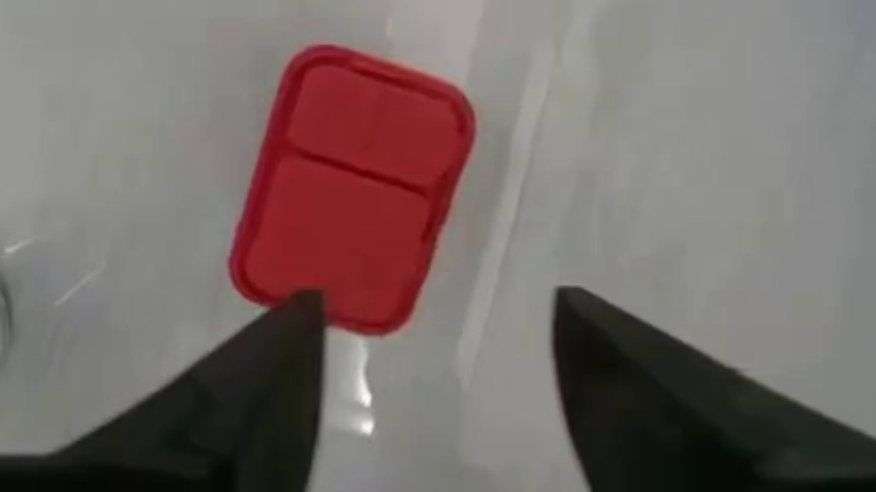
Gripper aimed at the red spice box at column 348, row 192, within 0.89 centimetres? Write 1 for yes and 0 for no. 0
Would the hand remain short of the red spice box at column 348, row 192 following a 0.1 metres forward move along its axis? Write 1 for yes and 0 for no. 0
